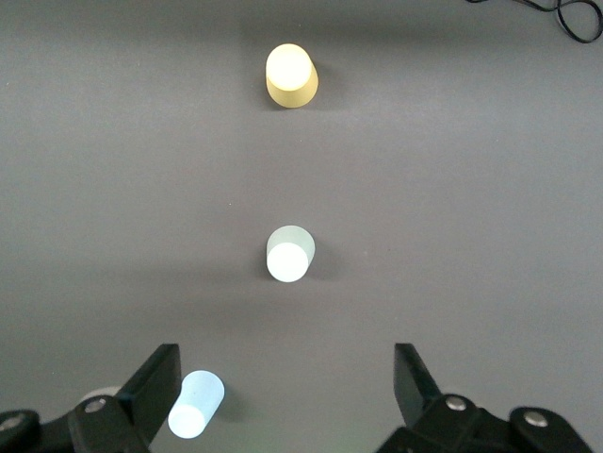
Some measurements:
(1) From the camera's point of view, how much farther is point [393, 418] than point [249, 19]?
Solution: 113 millimetres.
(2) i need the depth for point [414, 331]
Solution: 605 millimetres.
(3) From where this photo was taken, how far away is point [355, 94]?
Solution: 538 millimetres.
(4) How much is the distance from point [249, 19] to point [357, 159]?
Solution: 255 millimetres.
